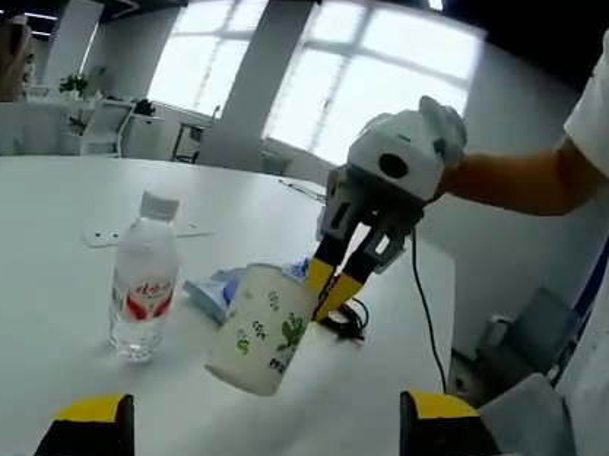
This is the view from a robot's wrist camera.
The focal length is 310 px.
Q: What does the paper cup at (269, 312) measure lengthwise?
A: Approximately 8.4 centimetres.
